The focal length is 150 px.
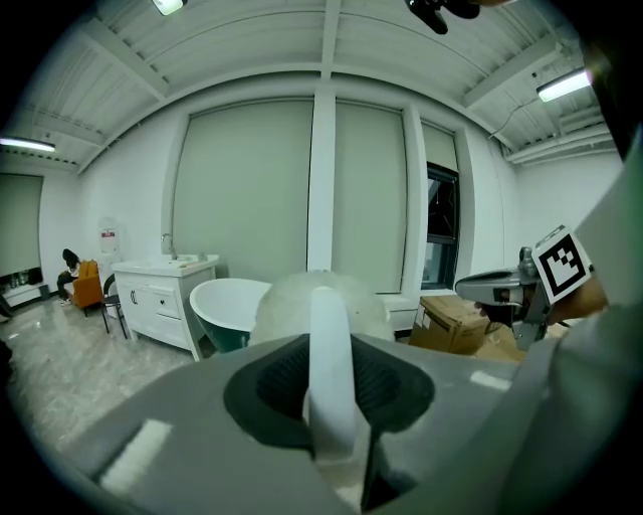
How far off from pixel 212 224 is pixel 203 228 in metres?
0.117

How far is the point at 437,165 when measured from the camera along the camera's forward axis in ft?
4.366

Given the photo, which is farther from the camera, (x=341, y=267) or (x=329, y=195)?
(x=341, y=267)

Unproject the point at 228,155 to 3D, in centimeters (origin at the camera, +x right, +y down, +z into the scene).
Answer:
(-93.1, -102.8, 117.5)

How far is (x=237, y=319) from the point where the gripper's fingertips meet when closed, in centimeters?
112.9

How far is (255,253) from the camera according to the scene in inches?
52.39

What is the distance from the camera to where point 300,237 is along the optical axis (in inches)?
52.61

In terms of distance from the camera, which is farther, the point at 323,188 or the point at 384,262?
the point at 384,262

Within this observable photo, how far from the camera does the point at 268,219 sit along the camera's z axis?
129.6 centimetres

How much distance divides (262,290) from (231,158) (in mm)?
1295

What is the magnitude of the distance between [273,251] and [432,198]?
187.9 cm

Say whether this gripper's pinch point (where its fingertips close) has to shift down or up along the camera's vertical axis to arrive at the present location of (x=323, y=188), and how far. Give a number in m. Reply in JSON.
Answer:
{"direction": "up", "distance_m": 0.638}

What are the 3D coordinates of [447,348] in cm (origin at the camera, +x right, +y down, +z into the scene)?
(78.3, 55.9, 72.5)

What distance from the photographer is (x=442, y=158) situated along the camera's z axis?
51.76 inches

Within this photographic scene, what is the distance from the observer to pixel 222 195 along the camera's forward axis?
1231mm

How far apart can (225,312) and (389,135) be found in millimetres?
2159

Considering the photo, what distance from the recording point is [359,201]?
1.334m

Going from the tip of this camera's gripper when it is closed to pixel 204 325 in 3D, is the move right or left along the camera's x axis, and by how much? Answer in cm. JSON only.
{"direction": "left", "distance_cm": 56.0}

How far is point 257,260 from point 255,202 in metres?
0.525

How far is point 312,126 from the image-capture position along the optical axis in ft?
3.558

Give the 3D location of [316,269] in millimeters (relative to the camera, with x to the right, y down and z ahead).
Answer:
(-57, 74, 1265)

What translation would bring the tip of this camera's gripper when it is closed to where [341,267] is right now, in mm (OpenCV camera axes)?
(154, 10, 1305)

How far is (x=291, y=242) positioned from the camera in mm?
1338

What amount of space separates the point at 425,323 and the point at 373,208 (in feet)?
3.529
